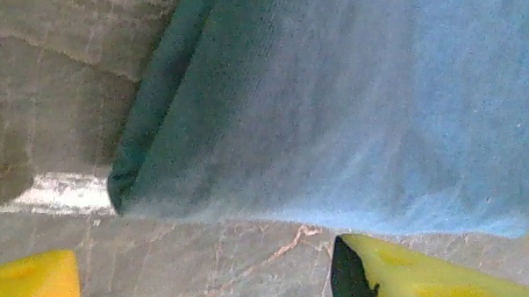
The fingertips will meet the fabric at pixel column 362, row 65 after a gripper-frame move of 4.4 centimeters right, 2.2 centimeters up and 5.0 centimeters forward.
